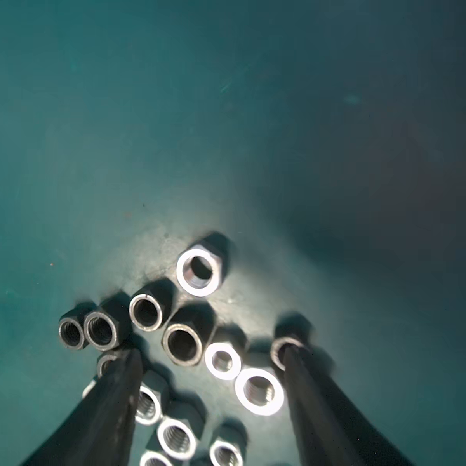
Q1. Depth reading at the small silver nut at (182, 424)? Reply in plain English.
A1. Around 14.6 centimetres.

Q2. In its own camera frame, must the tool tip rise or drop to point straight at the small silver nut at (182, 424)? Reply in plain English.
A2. Direction: down.

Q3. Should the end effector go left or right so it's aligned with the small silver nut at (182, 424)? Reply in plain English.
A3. I'm going with left.

